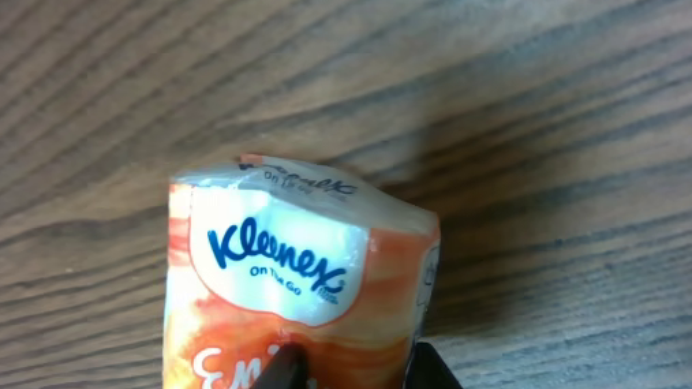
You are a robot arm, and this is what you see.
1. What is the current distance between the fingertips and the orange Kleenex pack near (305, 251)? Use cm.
That's about 3.1 centimeters.
